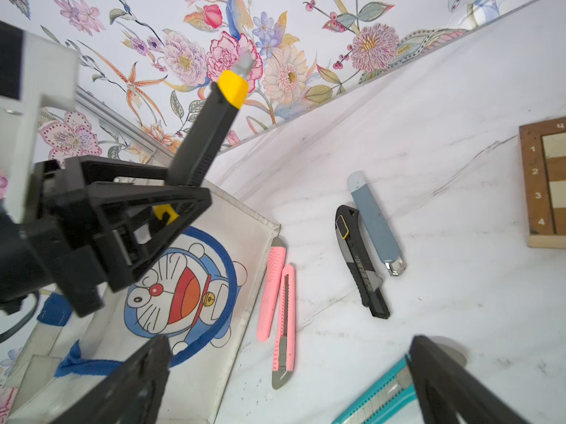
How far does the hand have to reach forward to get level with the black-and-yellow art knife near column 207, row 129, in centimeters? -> Roughly 12.7 cm
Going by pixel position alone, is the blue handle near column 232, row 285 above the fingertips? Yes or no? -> Yes
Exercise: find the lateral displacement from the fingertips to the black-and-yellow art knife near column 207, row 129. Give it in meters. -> Left 0.062 m
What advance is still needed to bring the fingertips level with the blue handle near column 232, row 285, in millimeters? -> Roughly 217 mm
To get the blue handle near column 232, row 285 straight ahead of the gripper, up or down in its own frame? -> Down
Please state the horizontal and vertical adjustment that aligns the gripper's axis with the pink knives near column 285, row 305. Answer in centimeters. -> Left 0.6 cm, then down 20.3 cm
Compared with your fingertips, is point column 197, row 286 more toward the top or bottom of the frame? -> Top
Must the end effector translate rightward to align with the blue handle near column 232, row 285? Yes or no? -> No
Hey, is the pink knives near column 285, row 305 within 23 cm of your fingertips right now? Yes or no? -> No
